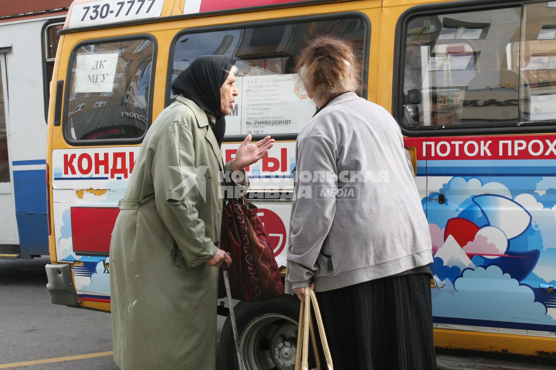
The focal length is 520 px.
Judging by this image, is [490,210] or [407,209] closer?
[407,209]

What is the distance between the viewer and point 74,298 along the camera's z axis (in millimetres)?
3752

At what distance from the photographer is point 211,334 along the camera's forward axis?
2.62 meters

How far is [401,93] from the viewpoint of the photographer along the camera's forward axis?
3.00 metres

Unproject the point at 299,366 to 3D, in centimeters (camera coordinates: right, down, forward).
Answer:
(9, 75, 214)

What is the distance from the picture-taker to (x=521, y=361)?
290 cm

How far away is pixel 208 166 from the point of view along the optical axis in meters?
2.51

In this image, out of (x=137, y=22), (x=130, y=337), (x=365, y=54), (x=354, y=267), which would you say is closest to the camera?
(x=354, y=267)

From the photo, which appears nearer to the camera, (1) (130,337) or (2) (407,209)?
(2) (407,209)

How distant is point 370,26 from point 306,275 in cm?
164

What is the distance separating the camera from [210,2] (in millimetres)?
3467

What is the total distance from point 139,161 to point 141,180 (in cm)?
10

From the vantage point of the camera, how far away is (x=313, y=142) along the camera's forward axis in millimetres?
2084

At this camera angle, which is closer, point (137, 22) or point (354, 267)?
point (354, 267)

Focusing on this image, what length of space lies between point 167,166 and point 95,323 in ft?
11.6

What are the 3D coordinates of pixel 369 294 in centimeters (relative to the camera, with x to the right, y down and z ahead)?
(37, 44, 210)

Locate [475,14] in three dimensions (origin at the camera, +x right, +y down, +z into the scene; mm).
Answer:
(1081, -939, 2869)

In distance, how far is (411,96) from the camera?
300 centimetres

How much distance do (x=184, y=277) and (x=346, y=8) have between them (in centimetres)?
182

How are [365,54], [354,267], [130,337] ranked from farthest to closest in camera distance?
[365,54] > [130,337] > [354,267]

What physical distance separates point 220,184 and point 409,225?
3.19ft

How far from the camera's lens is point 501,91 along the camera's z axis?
283 centimetres

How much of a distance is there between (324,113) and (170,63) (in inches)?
69.2
